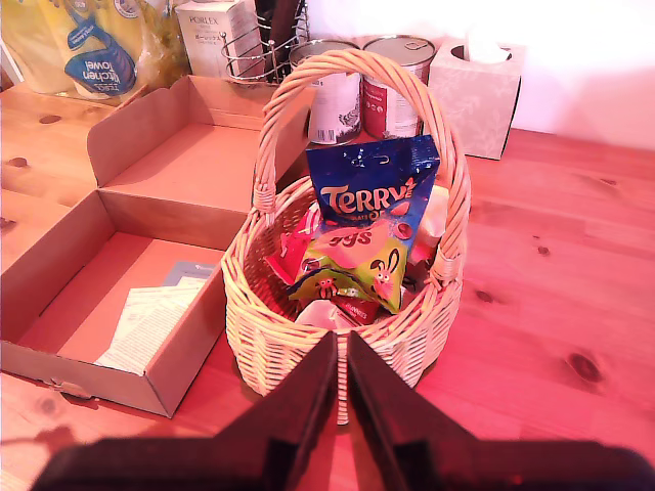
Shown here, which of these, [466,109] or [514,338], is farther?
[466,109]

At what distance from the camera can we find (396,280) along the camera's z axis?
0.320m

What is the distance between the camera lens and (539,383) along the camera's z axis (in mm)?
398

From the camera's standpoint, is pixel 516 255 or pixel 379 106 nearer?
pixel 516 255

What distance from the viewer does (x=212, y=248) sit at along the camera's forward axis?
53.4 centimetres

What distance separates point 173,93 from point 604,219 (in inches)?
22.24

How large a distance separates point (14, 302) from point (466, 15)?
633 millimetres

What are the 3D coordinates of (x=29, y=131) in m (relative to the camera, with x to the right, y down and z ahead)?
(-0.503, -0.193, 0.766)

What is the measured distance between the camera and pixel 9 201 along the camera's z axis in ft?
2.056

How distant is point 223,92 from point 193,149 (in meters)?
0.101

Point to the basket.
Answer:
[296, 354]

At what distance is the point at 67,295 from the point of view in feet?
1.628

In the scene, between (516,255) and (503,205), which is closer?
(516,255)

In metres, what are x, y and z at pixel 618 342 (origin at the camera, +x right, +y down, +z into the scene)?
(0.259, 0.085, 0.424)

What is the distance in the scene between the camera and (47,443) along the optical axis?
1.244ft

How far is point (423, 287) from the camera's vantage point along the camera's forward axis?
335 millimetres

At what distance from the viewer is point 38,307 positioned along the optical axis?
475 mm

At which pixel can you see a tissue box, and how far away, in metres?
(477,97), 0.592 metres

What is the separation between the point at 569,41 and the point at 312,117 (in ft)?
1.143
